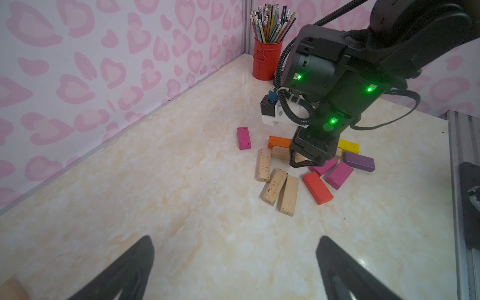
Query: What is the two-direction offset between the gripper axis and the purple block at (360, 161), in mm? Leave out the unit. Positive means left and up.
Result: (-278, -104)
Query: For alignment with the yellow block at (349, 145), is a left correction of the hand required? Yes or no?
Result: No
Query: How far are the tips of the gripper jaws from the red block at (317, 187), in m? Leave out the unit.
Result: 0.296
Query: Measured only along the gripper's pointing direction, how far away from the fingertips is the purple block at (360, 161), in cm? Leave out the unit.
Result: 25.9
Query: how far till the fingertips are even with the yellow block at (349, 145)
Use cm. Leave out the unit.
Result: 30.0
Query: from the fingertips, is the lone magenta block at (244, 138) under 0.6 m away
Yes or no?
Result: Yes
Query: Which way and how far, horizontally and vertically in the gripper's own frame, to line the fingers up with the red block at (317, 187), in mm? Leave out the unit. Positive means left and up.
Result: (-166, -130)
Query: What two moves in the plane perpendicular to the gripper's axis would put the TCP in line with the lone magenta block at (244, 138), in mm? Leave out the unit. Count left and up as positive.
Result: (-22, -80)
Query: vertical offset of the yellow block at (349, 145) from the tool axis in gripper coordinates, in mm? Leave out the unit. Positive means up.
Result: -88
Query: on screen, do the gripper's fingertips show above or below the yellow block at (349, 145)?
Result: Below
